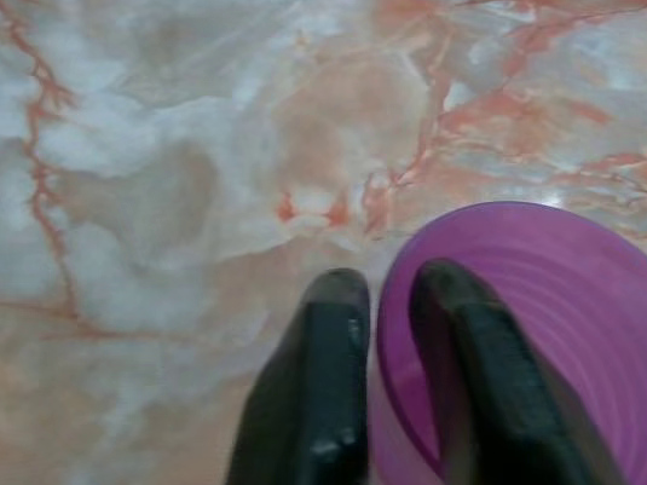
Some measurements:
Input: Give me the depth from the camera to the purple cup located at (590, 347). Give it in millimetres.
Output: 125 millimetres
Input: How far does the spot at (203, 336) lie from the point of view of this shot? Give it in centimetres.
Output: 18.6 centimetres
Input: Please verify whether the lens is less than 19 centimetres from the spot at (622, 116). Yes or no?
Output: no
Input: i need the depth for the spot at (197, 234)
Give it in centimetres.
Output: 21.4 centimetres
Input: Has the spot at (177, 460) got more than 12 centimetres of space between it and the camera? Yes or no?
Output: yes
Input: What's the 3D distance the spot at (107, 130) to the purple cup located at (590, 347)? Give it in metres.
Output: 0.232 metres
